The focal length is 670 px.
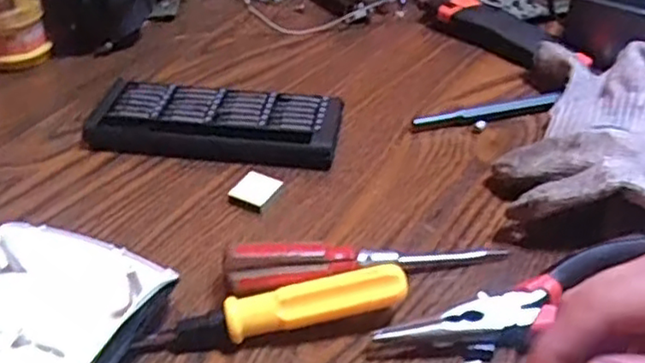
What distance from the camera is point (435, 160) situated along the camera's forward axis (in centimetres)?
41.4

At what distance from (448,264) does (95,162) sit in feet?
0.73

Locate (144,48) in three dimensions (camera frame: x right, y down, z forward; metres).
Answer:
(-0.139, -0.104, 0.526)

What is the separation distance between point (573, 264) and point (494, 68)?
0.22 m

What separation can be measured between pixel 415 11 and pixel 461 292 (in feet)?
1.01

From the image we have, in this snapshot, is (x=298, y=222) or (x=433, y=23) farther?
(x=433, y=23)

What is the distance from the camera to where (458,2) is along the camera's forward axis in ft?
1.76

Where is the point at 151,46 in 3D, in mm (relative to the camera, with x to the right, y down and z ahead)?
(-134, -106, 530)

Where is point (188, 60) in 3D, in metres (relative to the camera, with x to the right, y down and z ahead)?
(-0.104, -0.094, 0.521)

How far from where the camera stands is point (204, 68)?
0.51 meters

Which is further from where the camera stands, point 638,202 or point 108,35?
point 108,35

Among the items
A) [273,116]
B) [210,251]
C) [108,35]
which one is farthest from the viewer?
[108,35]

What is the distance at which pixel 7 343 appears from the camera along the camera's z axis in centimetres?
29.6

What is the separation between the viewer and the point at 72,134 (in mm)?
427

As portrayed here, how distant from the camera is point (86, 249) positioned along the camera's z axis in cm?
34.1

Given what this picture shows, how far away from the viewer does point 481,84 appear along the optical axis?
486 mm

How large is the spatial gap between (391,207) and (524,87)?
16.6cm

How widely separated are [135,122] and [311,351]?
199 millimetres

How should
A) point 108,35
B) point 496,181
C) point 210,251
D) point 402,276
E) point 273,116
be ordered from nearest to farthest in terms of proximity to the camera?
point 402,276 < point 210,251 < point 496,181 < point 273,116 < point 108,35

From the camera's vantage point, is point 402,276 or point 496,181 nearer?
point 402,276

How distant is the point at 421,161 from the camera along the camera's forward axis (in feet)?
1.36

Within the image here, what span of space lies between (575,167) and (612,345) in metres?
0.16

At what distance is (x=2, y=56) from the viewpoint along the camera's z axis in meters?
0.49
